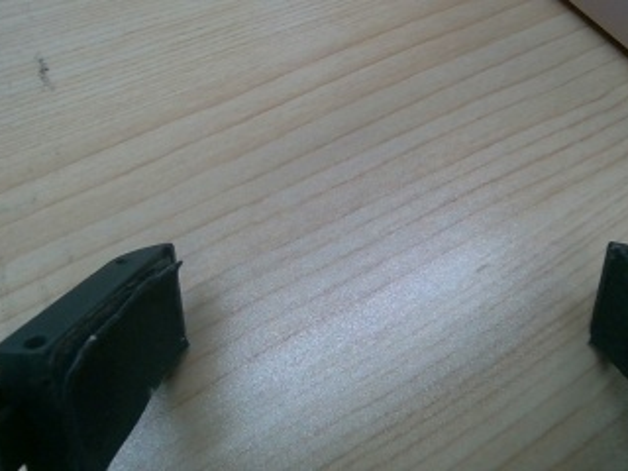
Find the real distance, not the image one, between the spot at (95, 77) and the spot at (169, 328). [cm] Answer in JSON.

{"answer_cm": 10.2}

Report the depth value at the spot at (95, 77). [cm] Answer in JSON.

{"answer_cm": 14.4}

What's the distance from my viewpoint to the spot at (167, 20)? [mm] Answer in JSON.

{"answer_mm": 154}

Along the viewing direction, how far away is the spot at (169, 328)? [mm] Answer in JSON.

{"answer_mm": 84}

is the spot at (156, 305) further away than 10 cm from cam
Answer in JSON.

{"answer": false}

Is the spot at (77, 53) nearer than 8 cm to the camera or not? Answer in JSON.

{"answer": false}

